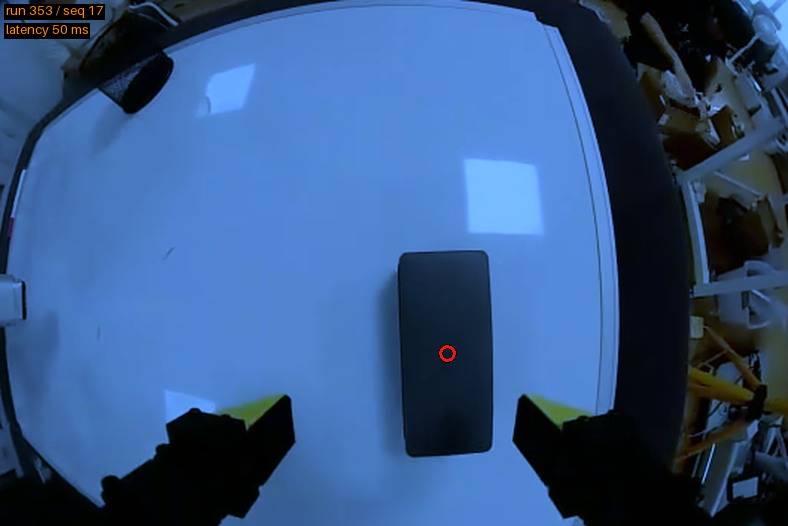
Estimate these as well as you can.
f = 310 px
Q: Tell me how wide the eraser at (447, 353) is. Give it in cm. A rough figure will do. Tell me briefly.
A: Best guess: 5 centimeters.
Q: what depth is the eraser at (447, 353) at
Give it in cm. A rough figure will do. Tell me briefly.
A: Depth: 15 centimeters.
